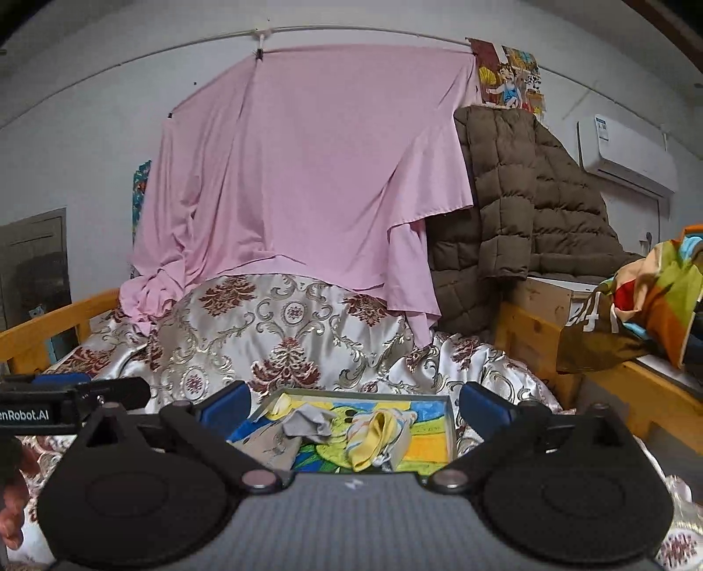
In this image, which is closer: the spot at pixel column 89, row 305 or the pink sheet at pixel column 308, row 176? The spot at pixel column 89, row 305, by the look of it.
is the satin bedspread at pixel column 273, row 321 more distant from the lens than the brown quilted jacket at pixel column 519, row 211 yep
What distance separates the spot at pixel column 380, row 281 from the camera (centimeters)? 107.5 centimeters from the camera.
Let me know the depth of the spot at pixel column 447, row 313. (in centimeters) Its depth is about 82.6 centimeters.
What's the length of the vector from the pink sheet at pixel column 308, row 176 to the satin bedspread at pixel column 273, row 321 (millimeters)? 596 millimeters or so.
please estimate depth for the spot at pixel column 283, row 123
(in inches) Somewhere near 41.3 inches.
